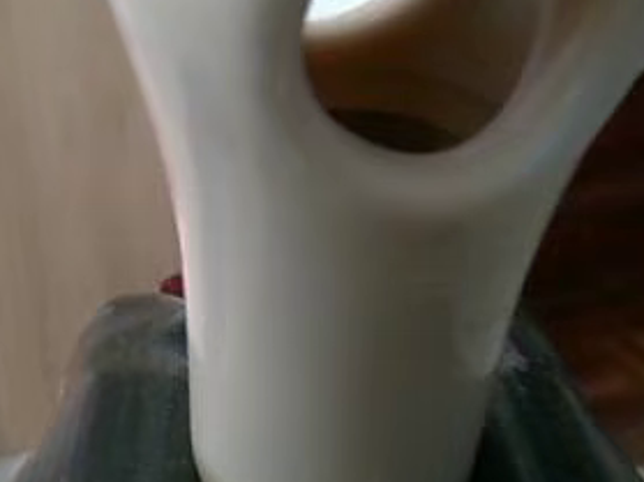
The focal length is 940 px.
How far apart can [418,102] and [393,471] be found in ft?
0.08

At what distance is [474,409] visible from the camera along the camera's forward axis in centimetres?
6.3

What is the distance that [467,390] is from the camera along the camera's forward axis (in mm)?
61

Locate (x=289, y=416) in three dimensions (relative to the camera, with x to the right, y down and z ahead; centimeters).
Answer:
(-0.2, 1.1, 6.0)

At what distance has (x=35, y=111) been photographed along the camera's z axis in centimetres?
111.8

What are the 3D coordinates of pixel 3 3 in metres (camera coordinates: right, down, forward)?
(-0.363, -0.271, 1.054)

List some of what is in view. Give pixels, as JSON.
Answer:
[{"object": "broom", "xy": [398, 185]}]

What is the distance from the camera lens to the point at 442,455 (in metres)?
0.06

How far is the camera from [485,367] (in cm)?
6.2

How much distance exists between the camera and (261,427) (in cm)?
6.1

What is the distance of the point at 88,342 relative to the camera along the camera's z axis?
3.16 inches

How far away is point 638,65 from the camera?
71mm
